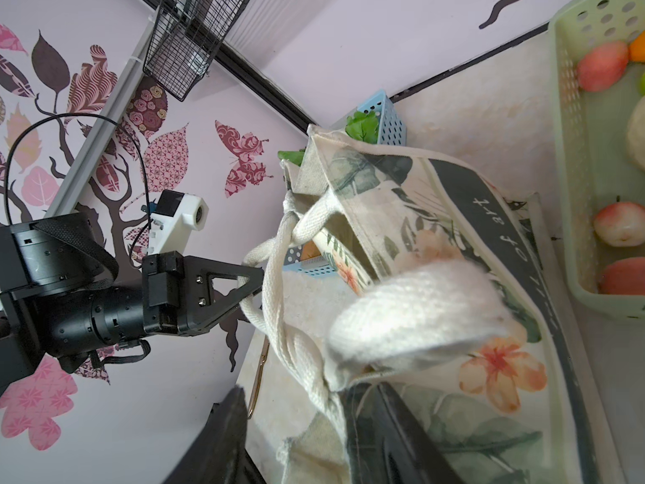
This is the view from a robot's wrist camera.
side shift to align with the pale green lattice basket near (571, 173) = 22.5cm right
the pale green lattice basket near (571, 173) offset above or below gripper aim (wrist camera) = 2.6cm up
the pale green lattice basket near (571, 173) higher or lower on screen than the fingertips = higher
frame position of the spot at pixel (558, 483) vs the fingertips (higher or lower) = lower
